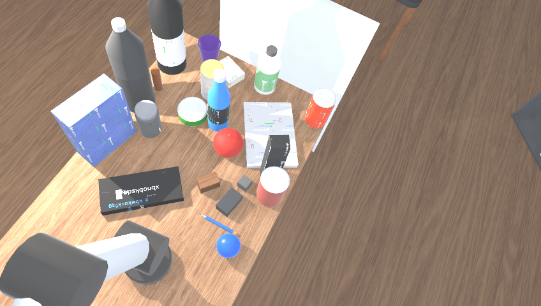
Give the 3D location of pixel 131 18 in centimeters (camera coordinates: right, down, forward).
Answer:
(-81.5, -79.2, 232.4)

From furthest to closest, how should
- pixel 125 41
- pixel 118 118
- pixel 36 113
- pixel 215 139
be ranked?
pixel 36 113 > pixel 215 139 > pixel 118 118 > pixel 125 41

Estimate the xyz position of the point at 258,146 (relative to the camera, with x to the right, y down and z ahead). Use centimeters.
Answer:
(-3.5, -1.9, 112.8)

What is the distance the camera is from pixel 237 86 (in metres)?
1.23

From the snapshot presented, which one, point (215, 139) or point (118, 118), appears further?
point (215, 139)

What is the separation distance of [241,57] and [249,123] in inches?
26.19

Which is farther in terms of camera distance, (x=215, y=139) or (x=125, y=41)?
(x=215, y=139)

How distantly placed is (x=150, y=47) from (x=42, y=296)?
6.471 feet

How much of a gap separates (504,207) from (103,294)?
2.00 meters

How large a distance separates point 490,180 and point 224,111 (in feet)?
5.69

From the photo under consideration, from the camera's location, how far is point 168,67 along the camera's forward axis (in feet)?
3.89

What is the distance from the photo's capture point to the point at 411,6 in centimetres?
203.7

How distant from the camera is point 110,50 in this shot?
0.93m

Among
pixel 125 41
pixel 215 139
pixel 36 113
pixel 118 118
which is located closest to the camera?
pixel 125 41

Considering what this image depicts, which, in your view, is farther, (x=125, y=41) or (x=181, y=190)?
(x=181, y=190)

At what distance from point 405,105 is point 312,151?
665 mm

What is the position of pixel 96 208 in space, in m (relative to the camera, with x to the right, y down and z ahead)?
(-0.442, 0.140, 1.003)

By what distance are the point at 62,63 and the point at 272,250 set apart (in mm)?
1489

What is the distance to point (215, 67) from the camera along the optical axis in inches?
43.33

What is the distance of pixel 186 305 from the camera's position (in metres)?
0.93

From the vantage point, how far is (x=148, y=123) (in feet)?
3.40

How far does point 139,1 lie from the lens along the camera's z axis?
94.08 inches

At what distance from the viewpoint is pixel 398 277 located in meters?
1.84
